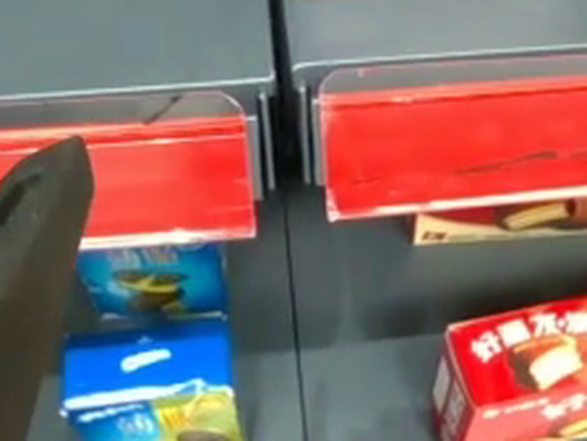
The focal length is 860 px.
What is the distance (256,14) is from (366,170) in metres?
0.072

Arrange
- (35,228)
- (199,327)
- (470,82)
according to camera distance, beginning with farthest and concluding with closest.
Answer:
(199,327) > (470,82) > (35,228)

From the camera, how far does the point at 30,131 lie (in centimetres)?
26.6

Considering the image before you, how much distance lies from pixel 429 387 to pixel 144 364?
8.91 inches

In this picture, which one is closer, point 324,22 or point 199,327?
point 324,22

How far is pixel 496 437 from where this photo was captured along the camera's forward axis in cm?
55.8

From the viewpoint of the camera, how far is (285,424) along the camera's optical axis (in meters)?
0.627

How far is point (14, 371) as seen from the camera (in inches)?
3.86

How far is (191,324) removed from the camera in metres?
0.530

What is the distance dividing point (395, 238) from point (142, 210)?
44.7 cm

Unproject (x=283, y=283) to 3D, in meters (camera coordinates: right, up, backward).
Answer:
(-0.007, -0.050, -0.681)

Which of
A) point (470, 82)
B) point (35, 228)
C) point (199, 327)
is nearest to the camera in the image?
point (35, 228)

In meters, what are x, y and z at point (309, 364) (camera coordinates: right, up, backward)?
(0.013, -0.109, -0.648)

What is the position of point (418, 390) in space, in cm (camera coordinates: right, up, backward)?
(9.5, -12.7, -63.2)

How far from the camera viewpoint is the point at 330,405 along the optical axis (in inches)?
24.85

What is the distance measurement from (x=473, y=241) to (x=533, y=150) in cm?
43.6

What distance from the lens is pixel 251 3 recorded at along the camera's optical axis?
293 millimetres

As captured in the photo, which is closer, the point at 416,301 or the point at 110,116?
the point at 110,116

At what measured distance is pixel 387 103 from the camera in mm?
251

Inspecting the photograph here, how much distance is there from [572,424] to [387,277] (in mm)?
184

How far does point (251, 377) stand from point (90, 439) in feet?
0.461

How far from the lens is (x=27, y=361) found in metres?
0.101

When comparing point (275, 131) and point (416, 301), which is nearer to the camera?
point (275, 131)
